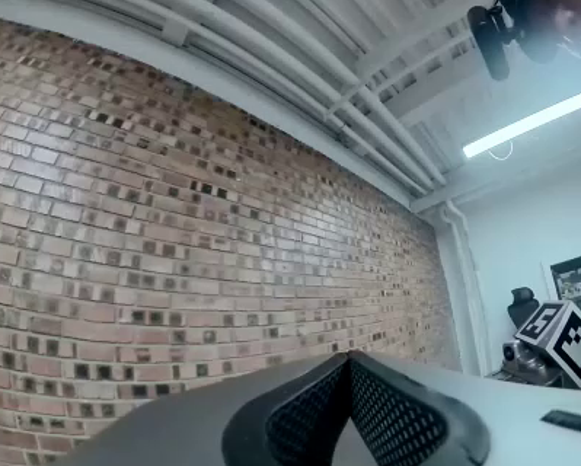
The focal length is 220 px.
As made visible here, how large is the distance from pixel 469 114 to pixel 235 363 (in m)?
2.806

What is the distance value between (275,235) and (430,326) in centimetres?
189.3

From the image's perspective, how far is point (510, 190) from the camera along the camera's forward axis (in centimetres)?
197.2

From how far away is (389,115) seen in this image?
1.415m

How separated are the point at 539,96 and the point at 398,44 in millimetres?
1794

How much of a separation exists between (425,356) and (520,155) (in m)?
2.462

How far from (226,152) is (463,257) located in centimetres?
288.0

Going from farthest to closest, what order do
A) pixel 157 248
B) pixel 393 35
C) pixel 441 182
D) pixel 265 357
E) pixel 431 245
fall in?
1. pixel 431 245
2. pixel 441 182
3. pixel 393 35
4. pixel 265 357
5. pixel 157 248

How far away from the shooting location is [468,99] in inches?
58.16

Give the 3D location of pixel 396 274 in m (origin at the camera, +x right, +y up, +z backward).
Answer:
(0.914, -0.371, -1.742)

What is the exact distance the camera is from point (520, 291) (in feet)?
5.206

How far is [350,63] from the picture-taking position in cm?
137.3

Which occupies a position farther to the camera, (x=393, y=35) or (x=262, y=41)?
(x=393, y=35)

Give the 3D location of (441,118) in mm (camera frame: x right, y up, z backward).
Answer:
(1497, 1231, -1764)

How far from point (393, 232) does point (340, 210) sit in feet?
2.608

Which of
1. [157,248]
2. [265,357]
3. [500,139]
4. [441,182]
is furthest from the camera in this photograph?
[441,182]

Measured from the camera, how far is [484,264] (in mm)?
2123

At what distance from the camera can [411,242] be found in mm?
2168

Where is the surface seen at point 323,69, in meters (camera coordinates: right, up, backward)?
(0.186, 1.242, -1.441)

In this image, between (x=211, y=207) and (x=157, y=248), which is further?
(x=211, y=207)

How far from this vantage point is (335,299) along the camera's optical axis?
123.2 centimetres

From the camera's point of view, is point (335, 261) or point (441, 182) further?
point (441, 182)

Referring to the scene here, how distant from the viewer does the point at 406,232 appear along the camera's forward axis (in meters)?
2.174
